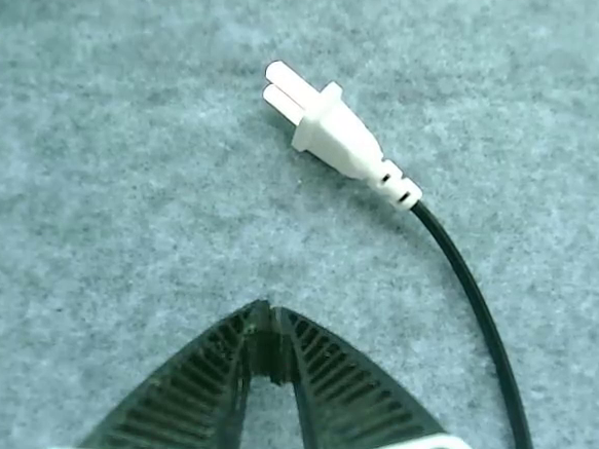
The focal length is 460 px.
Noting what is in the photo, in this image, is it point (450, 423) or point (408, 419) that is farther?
point (450, 423)

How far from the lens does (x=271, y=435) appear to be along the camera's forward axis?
125 mm

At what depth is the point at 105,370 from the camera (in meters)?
0.13

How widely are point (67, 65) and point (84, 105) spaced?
0.045 ft

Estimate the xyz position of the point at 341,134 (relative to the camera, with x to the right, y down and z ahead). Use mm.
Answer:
(11, -24, 121)

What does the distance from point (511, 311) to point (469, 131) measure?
5.6cm

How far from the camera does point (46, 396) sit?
12.4cm

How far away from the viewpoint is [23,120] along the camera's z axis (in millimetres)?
135

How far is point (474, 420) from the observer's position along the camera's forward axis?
129 mm

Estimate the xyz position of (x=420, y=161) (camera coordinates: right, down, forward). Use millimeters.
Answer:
(37, -19, 140)

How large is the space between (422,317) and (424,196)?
0.118ft

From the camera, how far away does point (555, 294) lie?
0.14 m

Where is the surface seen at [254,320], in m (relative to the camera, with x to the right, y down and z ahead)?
(-0.011, 0.022, 0.109)

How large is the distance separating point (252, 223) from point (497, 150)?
0.08m

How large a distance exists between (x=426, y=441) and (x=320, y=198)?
7.6cm

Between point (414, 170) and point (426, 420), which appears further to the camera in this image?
point (414, 170)

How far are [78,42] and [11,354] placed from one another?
9.1 cm

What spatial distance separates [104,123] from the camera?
136mm

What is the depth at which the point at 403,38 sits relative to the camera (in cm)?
14.7

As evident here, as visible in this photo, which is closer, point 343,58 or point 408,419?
point 408,419

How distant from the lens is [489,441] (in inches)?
5.06
